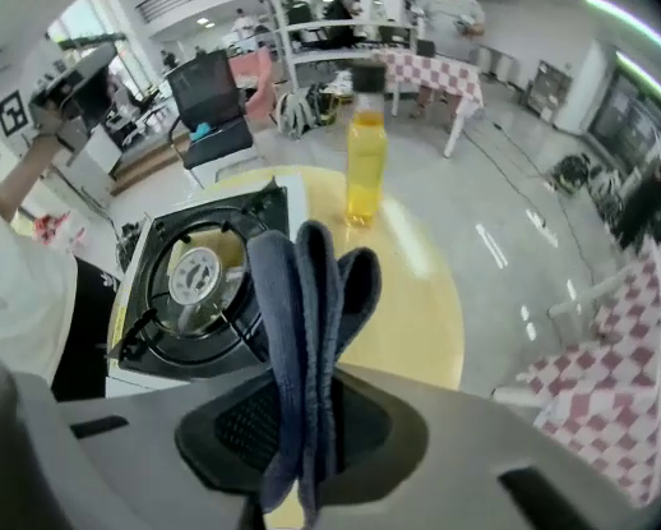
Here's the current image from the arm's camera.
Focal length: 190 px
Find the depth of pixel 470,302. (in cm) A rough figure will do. About 101 cm.
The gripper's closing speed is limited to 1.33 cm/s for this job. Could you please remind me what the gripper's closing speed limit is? 1.33 cm/s
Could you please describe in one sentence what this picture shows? A wrist or gripper camera looks over a round yellow table holding a portable gas stove and a bottle, with a dark blue-grey cloth in the foreground and a busy indoor workspace behind.
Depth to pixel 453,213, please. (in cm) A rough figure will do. About 127 cm.
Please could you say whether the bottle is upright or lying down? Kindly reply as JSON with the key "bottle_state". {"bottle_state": "upright"}
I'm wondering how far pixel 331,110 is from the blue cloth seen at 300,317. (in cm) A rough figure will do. About 226 cm.
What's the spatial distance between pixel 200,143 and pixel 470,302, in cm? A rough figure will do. About 202 cm.
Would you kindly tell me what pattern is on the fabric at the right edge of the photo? It has a red and white checked pattern.
